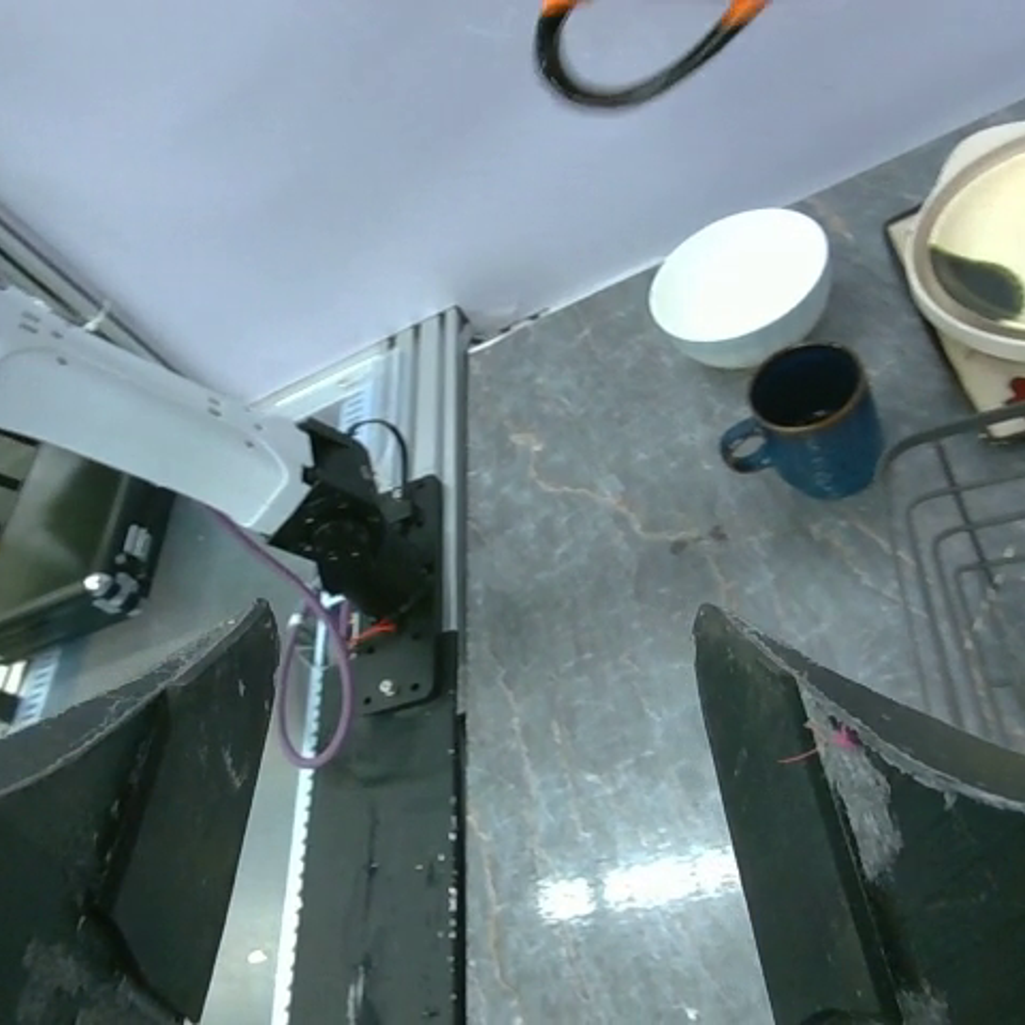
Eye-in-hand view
Operator: Which image direction, right or left, takes a centred tool toward the dark blue mug?
A: right
B: left
Robot: A
Operator: Which way does the dark blue mug travel if it's shoved inward, toward the photo's middle, right or left?
A: right
B: left
Robot: B
